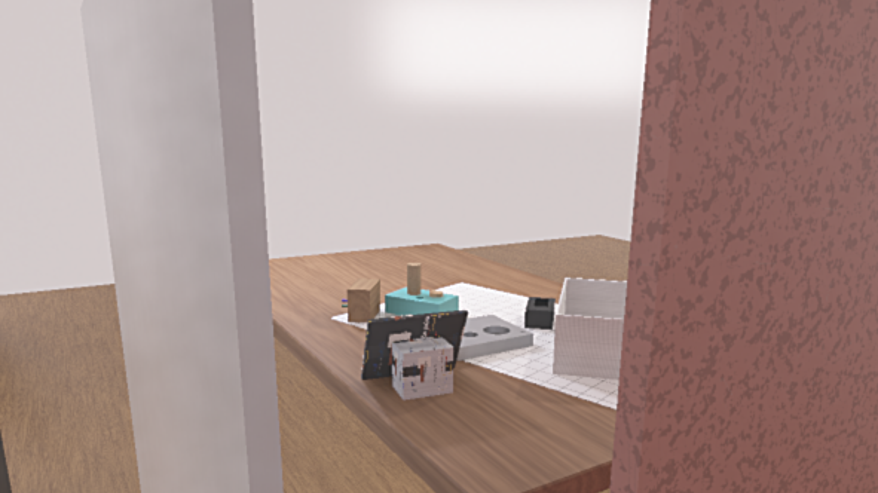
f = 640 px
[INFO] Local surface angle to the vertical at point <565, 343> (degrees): 0°
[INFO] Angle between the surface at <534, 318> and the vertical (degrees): 2°
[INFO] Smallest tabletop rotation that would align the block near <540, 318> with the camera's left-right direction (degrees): 78°
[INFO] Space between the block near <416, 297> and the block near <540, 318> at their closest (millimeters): 110 mm
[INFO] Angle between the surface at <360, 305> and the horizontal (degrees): 90°
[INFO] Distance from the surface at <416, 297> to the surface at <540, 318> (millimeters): 199 mm
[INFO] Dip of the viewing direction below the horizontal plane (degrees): 11°
